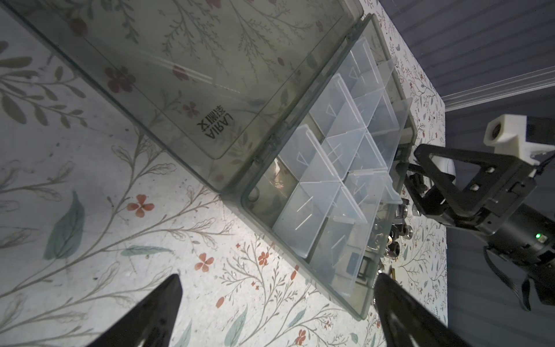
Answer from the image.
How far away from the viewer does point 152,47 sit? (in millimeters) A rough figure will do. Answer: 140 mm
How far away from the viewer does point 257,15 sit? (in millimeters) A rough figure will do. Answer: 199 mm
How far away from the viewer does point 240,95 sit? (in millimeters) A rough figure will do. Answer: 183 mm
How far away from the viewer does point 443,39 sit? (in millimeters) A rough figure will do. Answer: 484 mm
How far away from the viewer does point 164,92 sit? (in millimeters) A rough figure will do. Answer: 144 mm
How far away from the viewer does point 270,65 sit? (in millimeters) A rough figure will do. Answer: 207 mm
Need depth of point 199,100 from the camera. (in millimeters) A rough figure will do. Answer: 160 mm
